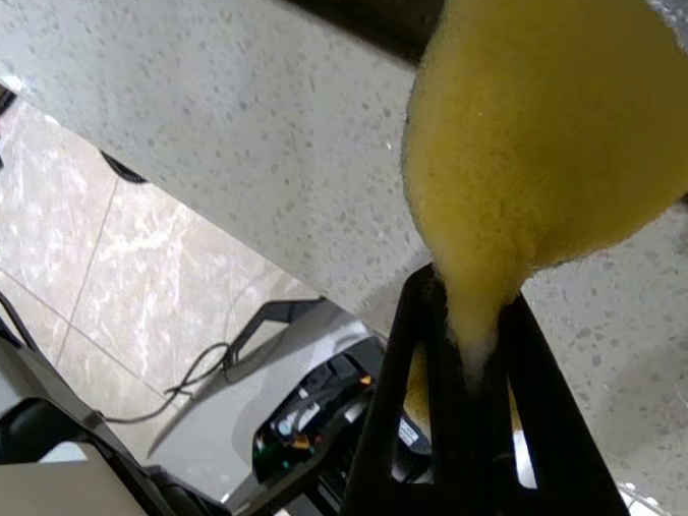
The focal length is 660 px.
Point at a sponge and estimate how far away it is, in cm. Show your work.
Location: (547, 138)
Opposite edges: (426, 48), (607, 247)
Size in the image = √((607 − 426)² + (247 − 48)²) = 269 px
True size ≈ 4.5 cm
Depth = focal length × true size / size in the image = 660 × 4.5 / 269 = 11.0 cm
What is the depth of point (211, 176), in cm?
29.5
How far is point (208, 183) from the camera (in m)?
0.296
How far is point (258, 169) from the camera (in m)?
0.284
